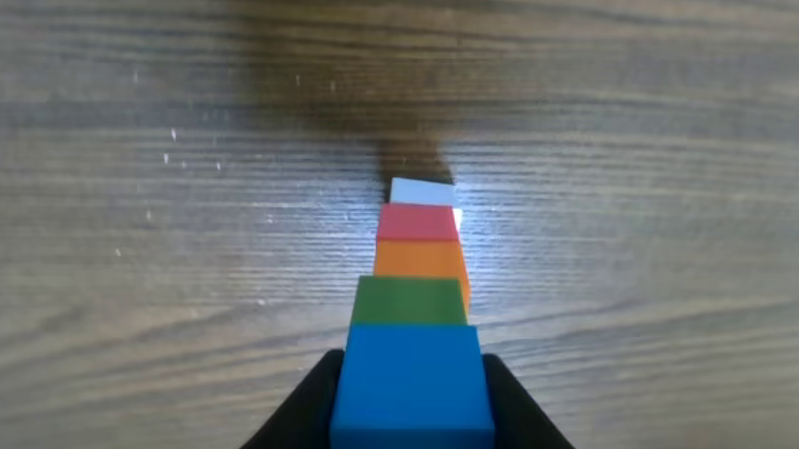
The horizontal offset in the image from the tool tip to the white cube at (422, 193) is 0.1 inches to the right.
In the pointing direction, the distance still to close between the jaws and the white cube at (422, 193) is 3.9 inches.
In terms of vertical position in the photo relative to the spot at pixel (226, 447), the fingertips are further up.
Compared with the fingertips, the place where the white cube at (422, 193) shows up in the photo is higher.
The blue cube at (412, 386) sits 0.6 inches from the gripper's fingertips.
